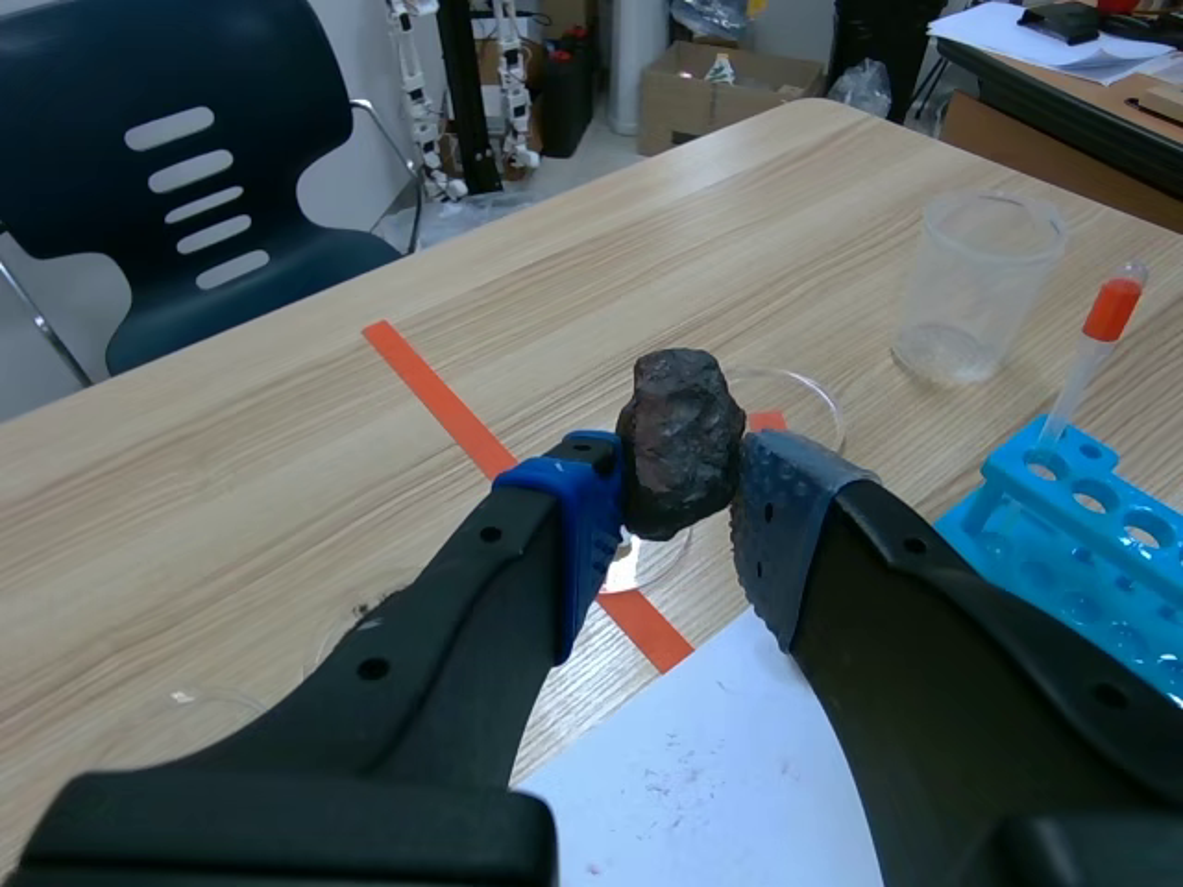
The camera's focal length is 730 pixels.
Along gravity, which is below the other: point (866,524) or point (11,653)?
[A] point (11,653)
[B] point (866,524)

[A] point (11,653)

